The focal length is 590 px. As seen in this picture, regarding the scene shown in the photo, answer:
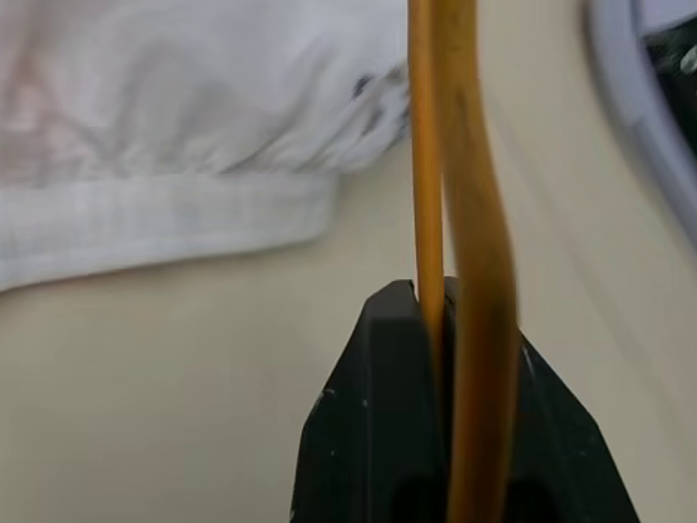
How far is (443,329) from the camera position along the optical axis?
0.075 metres

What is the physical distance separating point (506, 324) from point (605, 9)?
33.8 cm

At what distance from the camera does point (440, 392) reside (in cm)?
6.9

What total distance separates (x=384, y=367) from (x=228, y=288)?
128mm

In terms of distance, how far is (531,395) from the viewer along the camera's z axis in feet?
0.215

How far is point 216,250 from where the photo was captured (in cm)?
18.6

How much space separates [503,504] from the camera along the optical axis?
59mm

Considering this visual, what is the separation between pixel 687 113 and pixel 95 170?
12.74 inches

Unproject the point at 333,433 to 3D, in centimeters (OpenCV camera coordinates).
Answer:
(-0.2, 1.8, 6.3)

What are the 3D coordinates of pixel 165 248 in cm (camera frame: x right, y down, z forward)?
(-5.5, -0.4, 17.7)

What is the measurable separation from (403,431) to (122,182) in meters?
0.136

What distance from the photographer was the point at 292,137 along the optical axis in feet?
0.610

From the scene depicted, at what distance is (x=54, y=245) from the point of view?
0.160 meters

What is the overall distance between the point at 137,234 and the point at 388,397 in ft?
0.421

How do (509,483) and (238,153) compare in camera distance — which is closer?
(509,483)

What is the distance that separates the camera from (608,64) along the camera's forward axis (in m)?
0.333

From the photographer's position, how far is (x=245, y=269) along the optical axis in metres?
0.193

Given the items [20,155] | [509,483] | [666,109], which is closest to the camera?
[509,483]

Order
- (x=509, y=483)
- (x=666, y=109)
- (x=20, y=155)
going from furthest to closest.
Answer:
(x=666, y=109)
(x=20, y=155)
(x=509, y=483)

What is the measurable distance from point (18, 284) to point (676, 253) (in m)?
0.360

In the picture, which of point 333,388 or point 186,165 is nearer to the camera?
point 333,388

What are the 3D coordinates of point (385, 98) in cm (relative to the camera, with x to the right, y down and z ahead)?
(1.3, -5.5, 19.7)

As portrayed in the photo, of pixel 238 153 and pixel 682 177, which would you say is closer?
pixel 238 153
